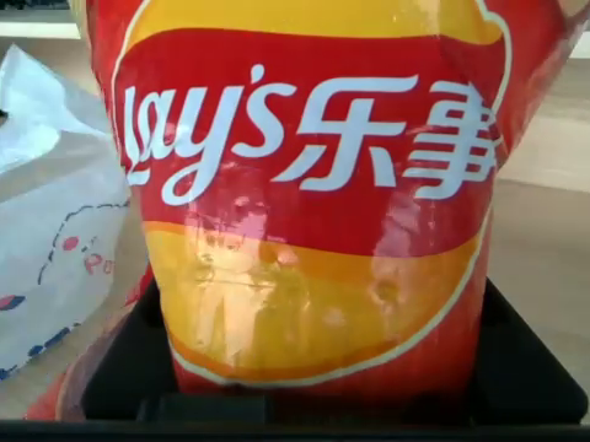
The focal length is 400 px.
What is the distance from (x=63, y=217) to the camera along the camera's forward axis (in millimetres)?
255

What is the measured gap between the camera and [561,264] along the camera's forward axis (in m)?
0.355

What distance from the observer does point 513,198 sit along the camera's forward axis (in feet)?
1.467

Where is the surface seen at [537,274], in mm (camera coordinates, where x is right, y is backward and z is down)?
(203, -346, 45)

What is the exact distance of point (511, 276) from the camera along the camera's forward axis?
0.345 m

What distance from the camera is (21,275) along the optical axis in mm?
241

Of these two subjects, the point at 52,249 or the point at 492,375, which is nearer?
the point at 492,375

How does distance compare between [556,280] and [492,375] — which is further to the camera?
[556,280]

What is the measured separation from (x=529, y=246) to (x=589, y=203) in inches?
4.59

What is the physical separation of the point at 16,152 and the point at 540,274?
494 mm

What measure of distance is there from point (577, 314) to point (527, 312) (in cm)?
3.5

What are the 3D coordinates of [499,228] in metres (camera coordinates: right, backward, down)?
(0.199, -0.402, 0.008)

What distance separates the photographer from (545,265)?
0.354m

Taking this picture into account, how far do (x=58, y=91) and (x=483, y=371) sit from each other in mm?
319

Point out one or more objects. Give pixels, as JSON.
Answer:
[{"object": "chip bag", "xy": [307, 195]}]

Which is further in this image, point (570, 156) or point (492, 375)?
point (570, 156)

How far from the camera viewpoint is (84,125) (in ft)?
0.911

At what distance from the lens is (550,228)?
39.8 cm
